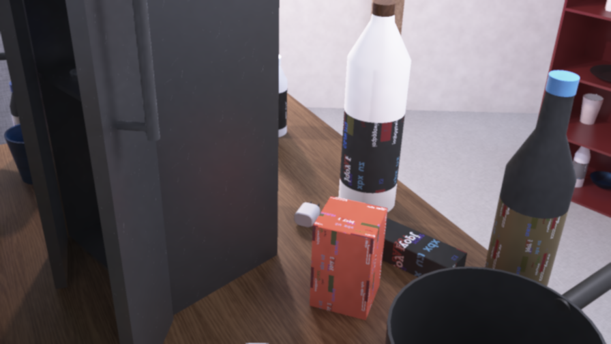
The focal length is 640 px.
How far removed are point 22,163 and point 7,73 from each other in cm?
165.9

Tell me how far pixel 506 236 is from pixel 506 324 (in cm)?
9.9

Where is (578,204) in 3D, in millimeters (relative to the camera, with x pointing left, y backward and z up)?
(-1116, -2607, -132)

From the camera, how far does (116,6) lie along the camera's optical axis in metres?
0.514

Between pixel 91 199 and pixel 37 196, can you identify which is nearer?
pixel 37 196

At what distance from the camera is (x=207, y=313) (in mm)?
769

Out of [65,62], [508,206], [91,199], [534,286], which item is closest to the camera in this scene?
[534,286]

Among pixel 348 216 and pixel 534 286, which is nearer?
pixel 534 286

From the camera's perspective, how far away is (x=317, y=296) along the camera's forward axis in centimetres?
77.4

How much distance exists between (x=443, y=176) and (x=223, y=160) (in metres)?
2.163

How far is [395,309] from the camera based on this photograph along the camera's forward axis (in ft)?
2.077

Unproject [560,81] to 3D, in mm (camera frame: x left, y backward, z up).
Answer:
(-258, -645, 91)

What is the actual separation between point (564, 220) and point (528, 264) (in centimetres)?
6.4

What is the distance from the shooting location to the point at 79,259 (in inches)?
33.62

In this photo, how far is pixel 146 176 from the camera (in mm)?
620

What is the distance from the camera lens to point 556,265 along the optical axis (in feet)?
7.381

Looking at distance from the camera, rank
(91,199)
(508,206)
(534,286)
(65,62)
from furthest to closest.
(91,199), (65,62), (508,206), (534,286)

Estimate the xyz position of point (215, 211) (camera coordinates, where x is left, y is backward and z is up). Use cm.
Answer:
(10.6, -75.1, -4.6)

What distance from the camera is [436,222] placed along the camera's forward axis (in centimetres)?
95.2

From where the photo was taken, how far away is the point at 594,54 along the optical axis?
2.649 metres

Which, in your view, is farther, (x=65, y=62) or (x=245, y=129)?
(x=65, y=62)

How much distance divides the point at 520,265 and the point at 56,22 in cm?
61.6

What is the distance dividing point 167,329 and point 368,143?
1.225ft
